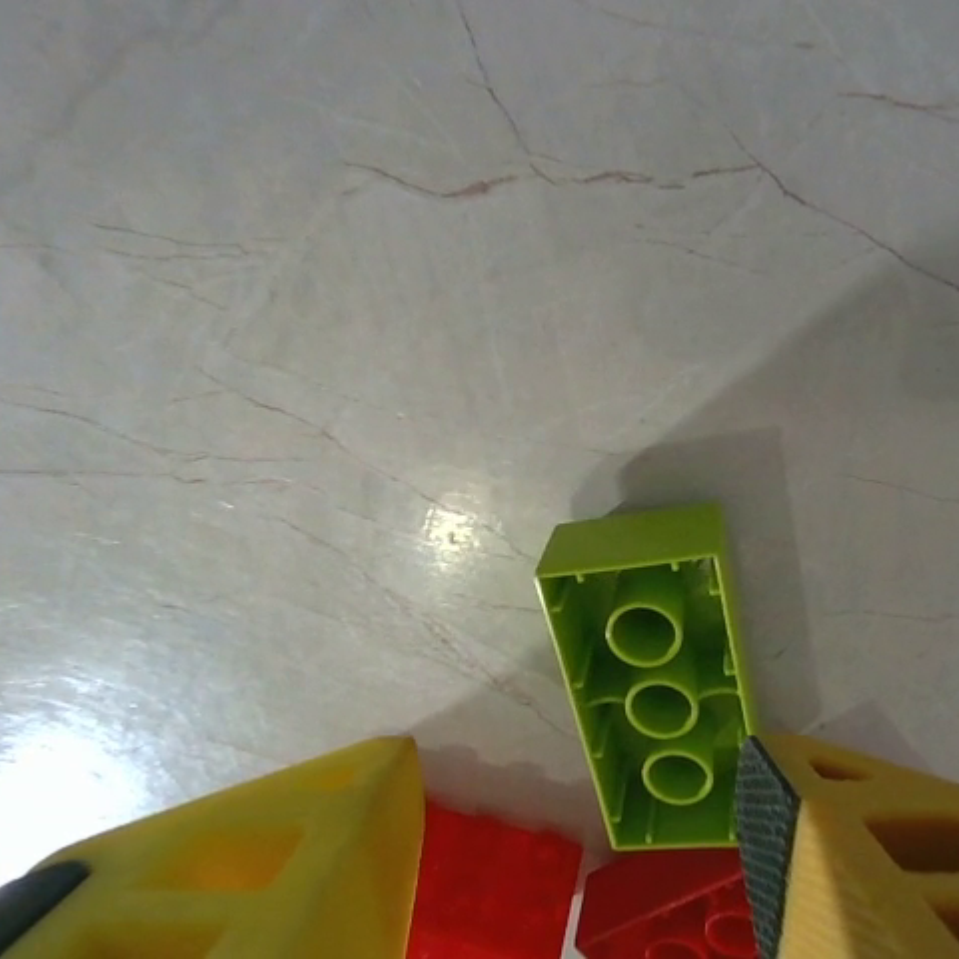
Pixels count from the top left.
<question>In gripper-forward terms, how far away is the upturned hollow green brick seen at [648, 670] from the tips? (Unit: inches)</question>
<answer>1.7</answer>
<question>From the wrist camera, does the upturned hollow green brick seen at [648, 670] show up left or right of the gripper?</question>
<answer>right</answer>
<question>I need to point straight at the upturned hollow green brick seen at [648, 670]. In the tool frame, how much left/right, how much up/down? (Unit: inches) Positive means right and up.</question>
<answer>(0.5, -0.8)</answer>
